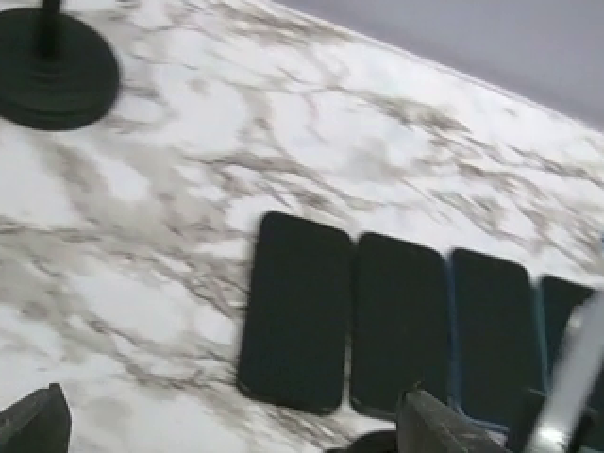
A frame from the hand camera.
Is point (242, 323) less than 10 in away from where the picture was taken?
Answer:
No.
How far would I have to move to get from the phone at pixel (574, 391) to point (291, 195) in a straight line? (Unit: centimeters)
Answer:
39.2
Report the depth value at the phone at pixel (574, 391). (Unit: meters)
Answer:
0.187
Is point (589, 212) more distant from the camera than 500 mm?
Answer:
Yes.
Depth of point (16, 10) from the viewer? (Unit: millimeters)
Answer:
557
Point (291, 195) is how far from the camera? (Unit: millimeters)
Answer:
566
